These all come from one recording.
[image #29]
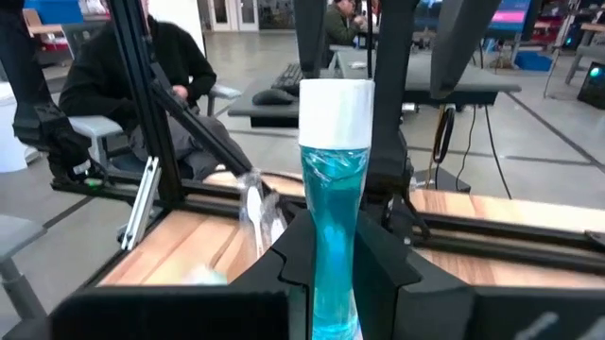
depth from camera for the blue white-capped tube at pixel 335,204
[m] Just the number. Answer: 0.09
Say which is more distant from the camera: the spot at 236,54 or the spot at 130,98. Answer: spot at 236,54
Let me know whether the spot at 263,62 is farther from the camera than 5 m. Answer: no
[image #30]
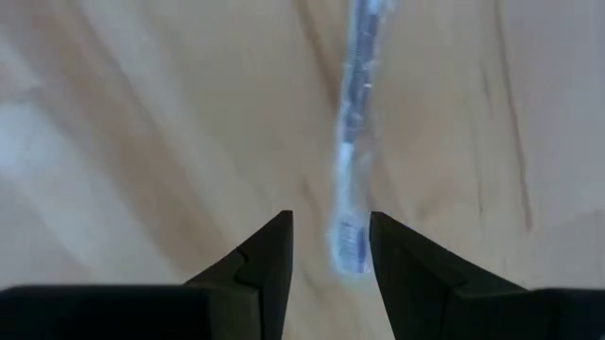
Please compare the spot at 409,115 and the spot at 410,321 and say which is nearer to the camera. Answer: spot at 410,321
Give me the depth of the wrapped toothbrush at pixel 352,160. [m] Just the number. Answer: 0.14
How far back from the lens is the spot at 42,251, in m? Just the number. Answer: 0.16
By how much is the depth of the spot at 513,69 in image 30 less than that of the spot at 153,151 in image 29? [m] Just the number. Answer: 0.38
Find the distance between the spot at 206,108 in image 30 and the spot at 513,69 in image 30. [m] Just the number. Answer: 0.13
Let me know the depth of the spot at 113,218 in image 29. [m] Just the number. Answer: 1.81
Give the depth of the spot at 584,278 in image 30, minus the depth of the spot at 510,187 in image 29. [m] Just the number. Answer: -1.99
